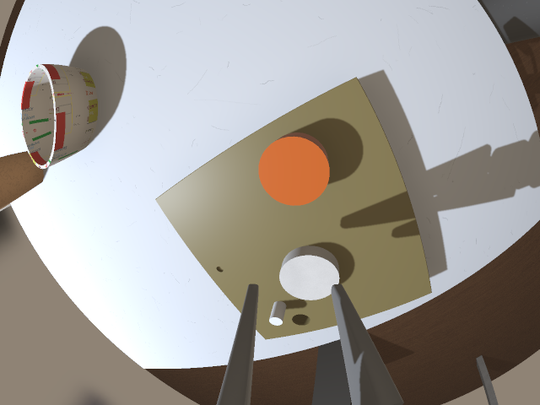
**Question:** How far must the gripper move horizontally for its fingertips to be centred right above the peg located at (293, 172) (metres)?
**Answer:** 0.071 metres.

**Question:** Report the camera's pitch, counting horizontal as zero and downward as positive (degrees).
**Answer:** 64 deg.

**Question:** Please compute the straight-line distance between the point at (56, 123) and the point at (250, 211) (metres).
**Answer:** 0.231 metres.

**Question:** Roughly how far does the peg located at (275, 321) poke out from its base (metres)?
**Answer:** 0.023 metres.

